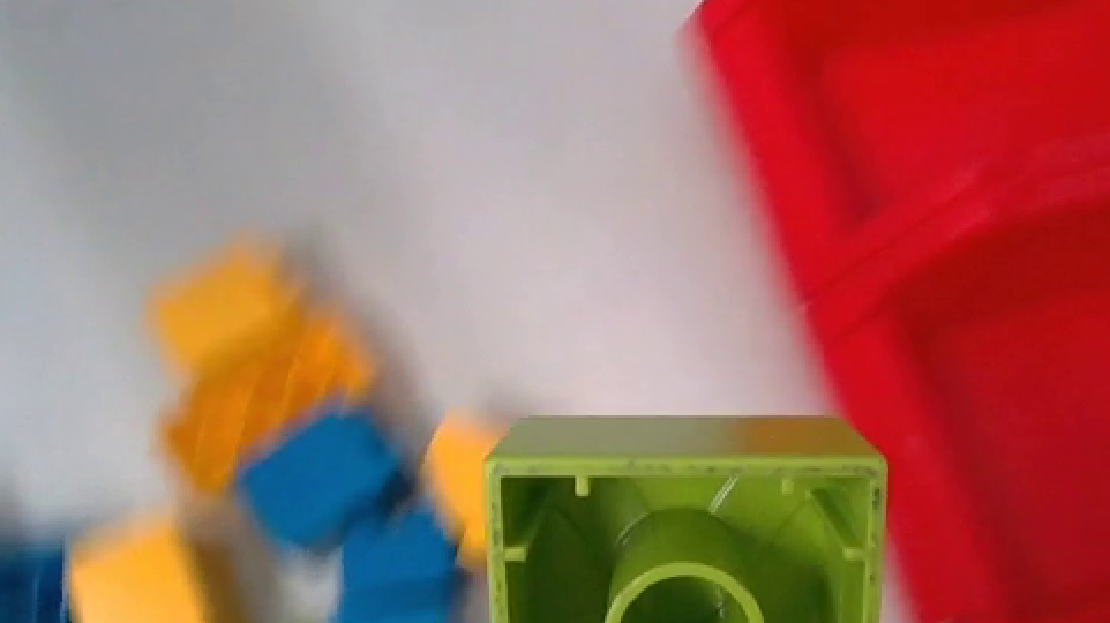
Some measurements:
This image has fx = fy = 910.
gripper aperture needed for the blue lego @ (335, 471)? 4.3 centimeters
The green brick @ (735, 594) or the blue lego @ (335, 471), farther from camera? the blue lego
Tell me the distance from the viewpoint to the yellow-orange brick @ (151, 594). 25.1 centimeters
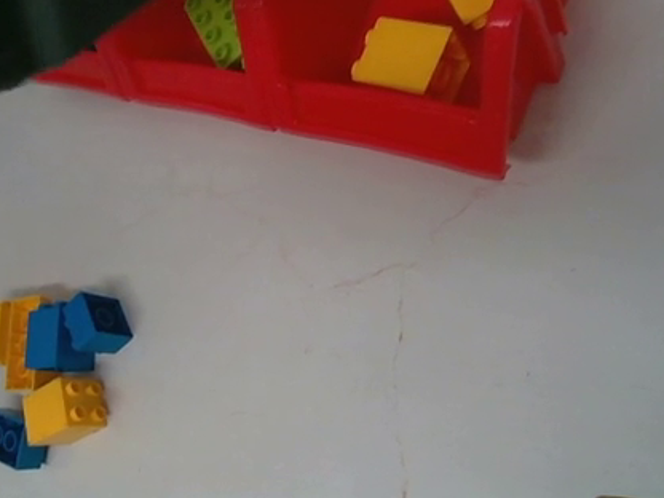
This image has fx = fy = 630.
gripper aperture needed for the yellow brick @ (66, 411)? 5.1 centimeters
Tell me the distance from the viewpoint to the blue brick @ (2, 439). 42.1 centimeters
